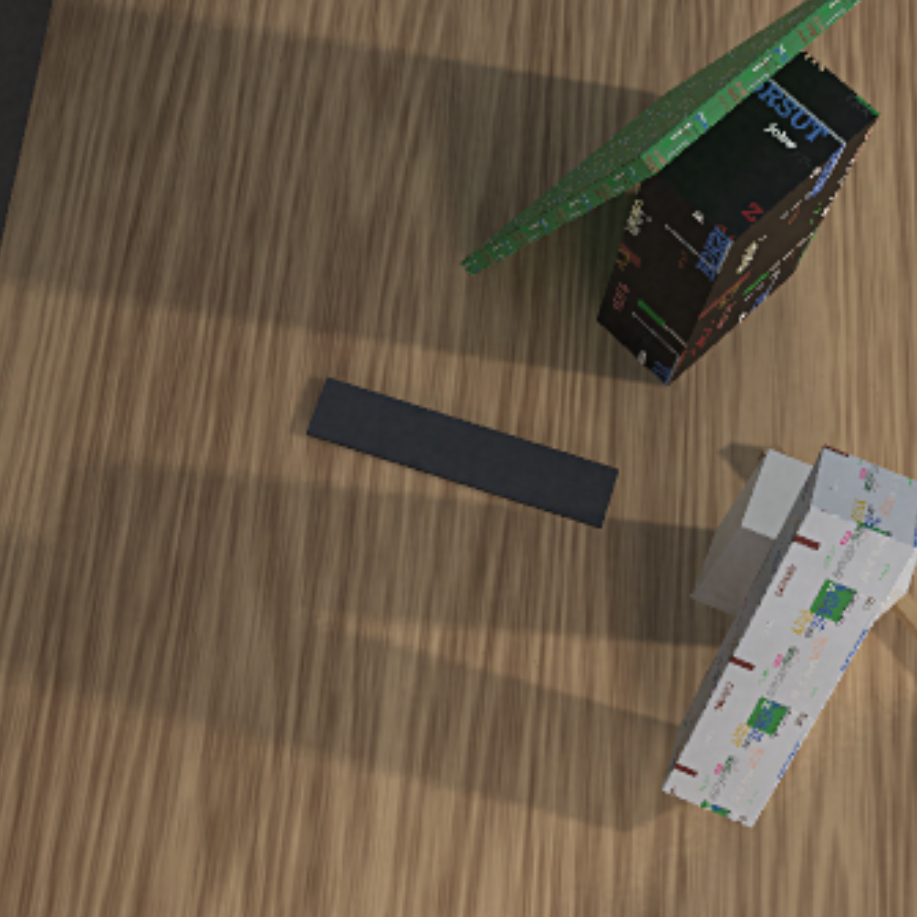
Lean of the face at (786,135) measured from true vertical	90°
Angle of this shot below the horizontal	68°
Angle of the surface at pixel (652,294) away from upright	0°
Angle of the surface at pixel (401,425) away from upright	90°
